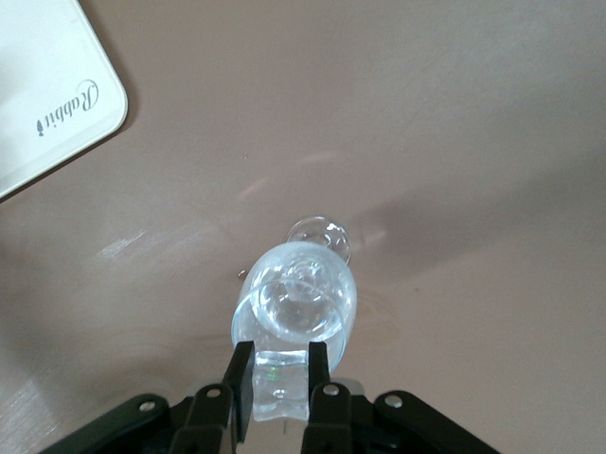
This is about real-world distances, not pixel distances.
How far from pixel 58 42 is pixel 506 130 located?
1.515 ft

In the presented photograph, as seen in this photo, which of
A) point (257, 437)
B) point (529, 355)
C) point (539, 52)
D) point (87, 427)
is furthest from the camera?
point (257, 437)

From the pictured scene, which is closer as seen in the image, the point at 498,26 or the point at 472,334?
the point at 498,26

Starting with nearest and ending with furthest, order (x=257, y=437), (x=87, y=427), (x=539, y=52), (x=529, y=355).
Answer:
(x=87, y=427) < (x=539, y=52) < (x=529, y=355) < (x=257, y=437)

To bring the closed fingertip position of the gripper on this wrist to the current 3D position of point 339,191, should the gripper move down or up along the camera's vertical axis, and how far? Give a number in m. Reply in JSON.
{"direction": "up", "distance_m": 0.098}

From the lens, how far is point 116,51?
376 mm

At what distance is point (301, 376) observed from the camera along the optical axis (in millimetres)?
176

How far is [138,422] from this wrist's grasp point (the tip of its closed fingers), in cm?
7.3

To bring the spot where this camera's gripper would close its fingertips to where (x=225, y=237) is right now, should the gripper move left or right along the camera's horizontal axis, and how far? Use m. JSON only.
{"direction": "left", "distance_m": 0.075}

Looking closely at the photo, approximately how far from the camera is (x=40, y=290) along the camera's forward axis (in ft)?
1.435

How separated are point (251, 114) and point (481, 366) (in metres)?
0.361

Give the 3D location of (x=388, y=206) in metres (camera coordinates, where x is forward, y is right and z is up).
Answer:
(0.373, 0.085, 0.022)

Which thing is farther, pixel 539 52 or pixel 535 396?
pixel 535 396

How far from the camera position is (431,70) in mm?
346

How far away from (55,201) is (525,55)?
511 mm

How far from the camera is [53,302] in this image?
43.8 centimetres

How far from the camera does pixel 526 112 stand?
0.343m

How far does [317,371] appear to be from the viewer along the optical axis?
0.131 m

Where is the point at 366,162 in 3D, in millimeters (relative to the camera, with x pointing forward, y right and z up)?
(368, 62, 67)

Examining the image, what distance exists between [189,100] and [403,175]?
0.760 feet

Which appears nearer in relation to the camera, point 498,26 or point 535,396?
point 498,26

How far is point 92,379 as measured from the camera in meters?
0.452

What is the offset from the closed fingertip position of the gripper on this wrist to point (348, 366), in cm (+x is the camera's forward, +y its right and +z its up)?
(24.6, 6.0, -9.5)

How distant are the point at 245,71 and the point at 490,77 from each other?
0.236 m

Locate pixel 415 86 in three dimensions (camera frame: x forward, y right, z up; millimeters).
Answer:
(350, 106, 137)

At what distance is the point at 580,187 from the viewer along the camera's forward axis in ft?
1.145

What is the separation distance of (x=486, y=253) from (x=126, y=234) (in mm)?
388
